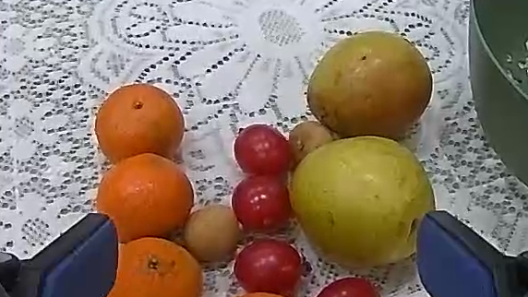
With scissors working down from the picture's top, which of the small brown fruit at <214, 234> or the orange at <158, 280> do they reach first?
the small brown fruit
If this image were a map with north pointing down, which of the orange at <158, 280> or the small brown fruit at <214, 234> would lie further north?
the orange
